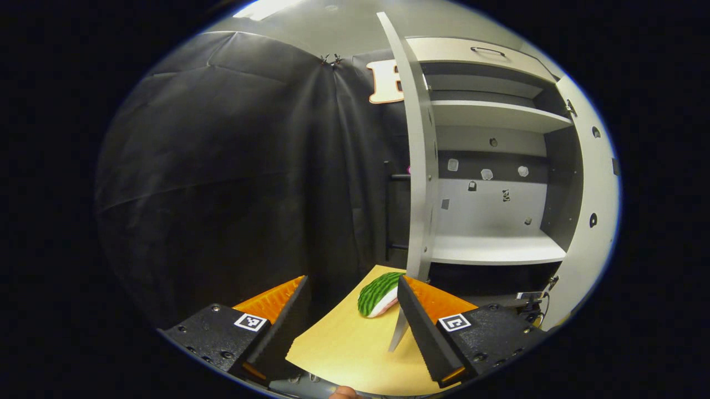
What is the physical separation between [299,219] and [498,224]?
689 millimetres

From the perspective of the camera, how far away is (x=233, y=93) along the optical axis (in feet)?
1.035

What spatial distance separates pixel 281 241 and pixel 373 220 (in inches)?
19.09

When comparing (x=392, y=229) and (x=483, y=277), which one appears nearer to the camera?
(x=483, y=277)

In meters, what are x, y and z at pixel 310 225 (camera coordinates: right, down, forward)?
(-0.159, 0.095, 0.607)

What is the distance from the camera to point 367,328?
18.92 inches

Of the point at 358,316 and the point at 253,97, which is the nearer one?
the point at 253,97

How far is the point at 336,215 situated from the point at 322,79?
745 mm

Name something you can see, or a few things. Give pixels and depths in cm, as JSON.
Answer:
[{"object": "watermelon-patterned toy", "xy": [380, 293], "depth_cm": 57.5}]

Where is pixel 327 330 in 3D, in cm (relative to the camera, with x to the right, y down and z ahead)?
(-10.4, 53.8, 48.4)

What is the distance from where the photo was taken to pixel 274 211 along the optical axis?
484 millimetres

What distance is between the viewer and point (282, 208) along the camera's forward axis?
0.506m

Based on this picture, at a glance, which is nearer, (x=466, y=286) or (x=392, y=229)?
(x=466, y=286)

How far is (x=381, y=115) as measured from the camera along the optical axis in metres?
0.693

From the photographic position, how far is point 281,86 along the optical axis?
1.510 ft

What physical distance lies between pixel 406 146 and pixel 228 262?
77.2 centimetres

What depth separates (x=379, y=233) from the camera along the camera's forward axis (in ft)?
2.862

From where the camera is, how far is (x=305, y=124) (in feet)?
1.922
